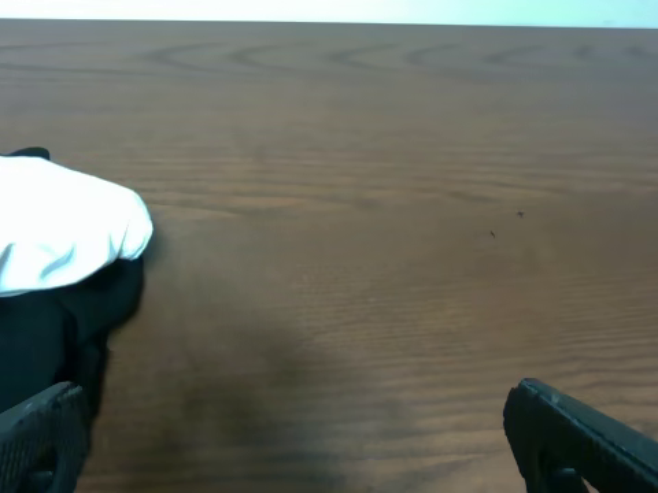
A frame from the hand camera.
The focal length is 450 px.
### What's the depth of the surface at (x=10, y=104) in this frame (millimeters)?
367

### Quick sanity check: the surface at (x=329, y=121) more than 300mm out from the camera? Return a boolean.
True

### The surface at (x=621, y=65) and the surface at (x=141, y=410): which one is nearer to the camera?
surface at (x=141, y=410)

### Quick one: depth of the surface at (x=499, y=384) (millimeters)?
251

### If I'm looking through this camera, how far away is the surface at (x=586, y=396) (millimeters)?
253

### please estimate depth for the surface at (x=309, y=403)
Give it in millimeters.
227

